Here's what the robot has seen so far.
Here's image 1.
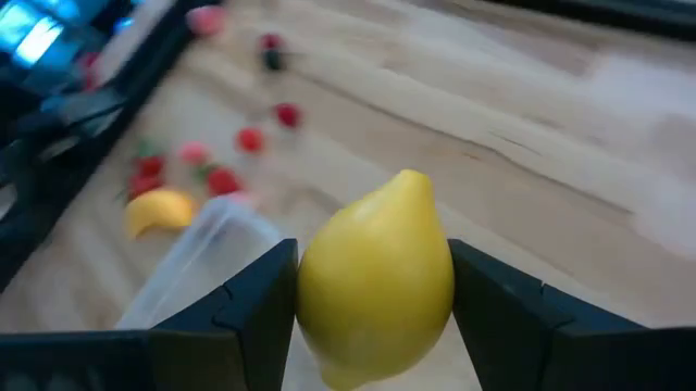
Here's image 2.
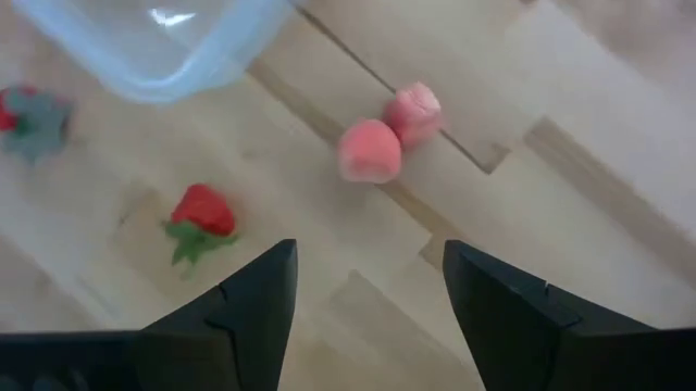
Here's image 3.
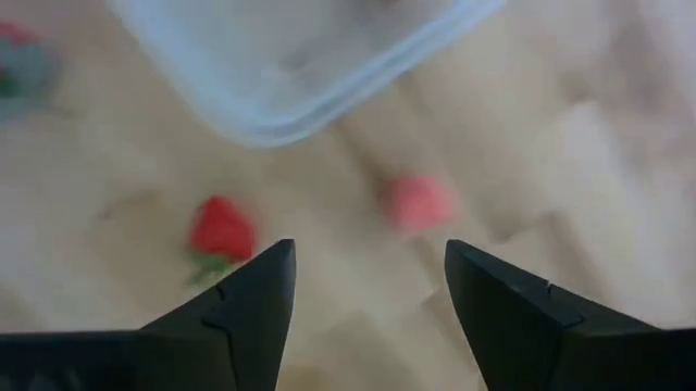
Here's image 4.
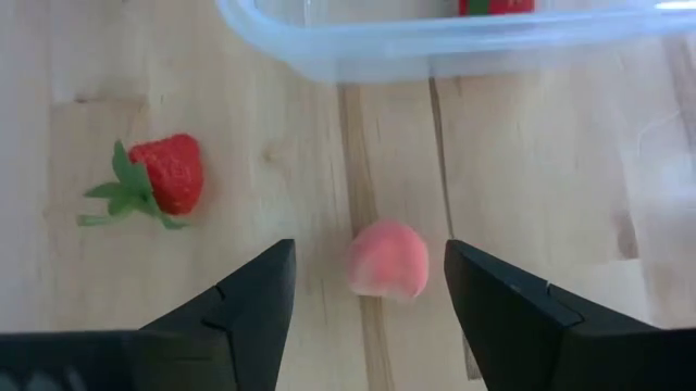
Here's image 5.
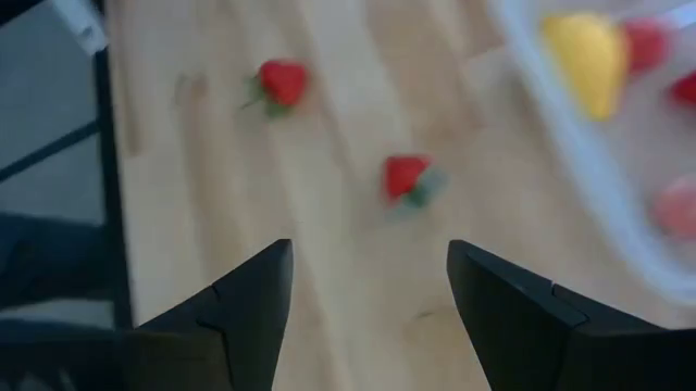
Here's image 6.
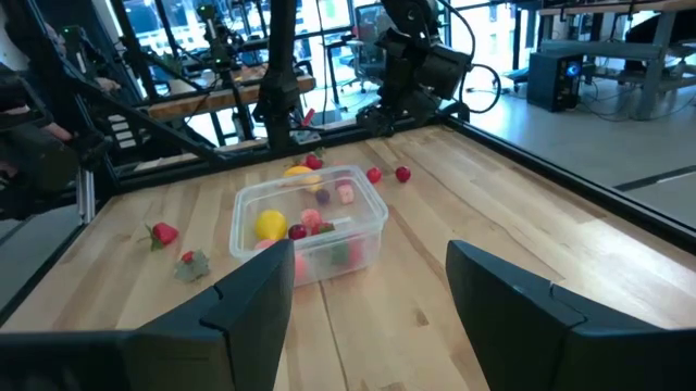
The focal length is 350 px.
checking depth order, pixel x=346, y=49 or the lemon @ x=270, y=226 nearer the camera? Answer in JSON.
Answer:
{"answer": "lemon @ x=270, y=226"}
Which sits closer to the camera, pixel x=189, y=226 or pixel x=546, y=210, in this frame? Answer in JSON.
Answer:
{"answer": "pixel x=546, y=210"}
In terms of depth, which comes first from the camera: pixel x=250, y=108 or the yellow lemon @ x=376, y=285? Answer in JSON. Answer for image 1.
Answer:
{"answer": "yellow lemon @ x=376, y=285"}
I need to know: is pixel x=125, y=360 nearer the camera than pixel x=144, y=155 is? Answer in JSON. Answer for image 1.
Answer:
{"answer": true}
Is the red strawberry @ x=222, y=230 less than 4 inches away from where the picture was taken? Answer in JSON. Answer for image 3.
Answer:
{"answer": false}
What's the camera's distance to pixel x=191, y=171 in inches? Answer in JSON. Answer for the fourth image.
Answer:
{"answer_in": 5.7}
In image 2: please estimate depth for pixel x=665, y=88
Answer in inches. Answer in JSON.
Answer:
{"answer_in": 7.1}
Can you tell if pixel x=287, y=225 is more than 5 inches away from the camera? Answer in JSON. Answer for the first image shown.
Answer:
{"answer": true}
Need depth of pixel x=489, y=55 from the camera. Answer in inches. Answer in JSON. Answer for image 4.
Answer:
{"answer_in": 6.6}
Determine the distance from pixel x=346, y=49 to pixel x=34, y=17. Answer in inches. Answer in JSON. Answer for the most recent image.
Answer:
{"answer_in": 125.5}
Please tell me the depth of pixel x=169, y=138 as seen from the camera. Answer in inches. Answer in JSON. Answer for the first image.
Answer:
{"answer_in": 17.6}
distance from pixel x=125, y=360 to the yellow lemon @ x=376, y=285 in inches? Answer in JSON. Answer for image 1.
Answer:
{"answer_in": 2.3}
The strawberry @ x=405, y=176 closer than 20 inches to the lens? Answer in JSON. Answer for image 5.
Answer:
{"answer": true}
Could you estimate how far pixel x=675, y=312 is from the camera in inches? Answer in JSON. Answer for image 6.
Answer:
{"answer_in": 11.4}
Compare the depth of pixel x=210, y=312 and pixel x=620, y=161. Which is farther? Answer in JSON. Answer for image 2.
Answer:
{"answer": "pixel x=620, y=161"}
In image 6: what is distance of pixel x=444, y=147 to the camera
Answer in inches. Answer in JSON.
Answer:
{"answer_in": 27.4}
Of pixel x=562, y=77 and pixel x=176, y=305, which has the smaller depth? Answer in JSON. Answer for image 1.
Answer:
{"answer": "pixel x=562, y=77"}
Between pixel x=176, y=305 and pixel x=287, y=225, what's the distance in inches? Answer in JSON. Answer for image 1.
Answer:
{"answer_in": 5.5}
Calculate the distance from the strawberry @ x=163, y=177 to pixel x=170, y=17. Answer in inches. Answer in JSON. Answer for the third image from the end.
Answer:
{"answer_in": 3.4}
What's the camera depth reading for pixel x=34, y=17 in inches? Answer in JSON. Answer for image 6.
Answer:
{"answer_in": 22.7}
